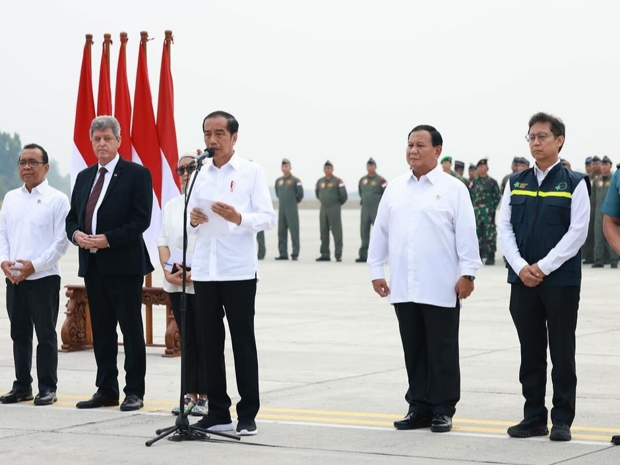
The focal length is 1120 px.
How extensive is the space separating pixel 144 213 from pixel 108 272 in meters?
0.48

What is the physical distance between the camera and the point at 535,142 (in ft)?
22.6

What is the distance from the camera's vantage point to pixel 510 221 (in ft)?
23.3

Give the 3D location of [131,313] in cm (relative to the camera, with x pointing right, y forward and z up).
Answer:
(-126, 792, -57)

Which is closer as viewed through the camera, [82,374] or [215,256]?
[215,256]

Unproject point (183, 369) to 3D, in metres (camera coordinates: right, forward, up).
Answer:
(-0.81, 7.22, -0.88)

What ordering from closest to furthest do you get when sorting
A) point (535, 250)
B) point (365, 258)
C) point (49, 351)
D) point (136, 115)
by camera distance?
point (535, 250)
point (49, 351)
point (136, 115)
point (365, 258)

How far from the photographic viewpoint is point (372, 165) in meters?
24.6

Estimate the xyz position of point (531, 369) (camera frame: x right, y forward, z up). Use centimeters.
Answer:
(138, 693, -85)

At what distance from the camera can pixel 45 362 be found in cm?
812

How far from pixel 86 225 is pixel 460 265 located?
2.69m

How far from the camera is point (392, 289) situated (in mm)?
7329

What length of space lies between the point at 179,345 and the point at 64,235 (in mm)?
2556

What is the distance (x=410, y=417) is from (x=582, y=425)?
112 cm

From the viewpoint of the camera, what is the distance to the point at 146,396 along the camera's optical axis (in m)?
8.42

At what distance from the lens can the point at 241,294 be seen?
7.09 m

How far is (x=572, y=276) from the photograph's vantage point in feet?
22.2

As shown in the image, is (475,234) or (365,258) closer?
(475,234)

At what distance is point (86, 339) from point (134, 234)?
11.7 feet

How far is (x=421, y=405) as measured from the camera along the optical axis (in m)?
7.17

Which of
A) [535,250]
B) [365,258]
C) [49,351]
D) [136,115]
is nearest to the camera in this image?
[535,250]

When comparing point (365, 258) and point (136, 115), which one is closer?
point (136, 115)

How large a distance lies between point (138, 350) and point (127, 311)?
0.29 metres
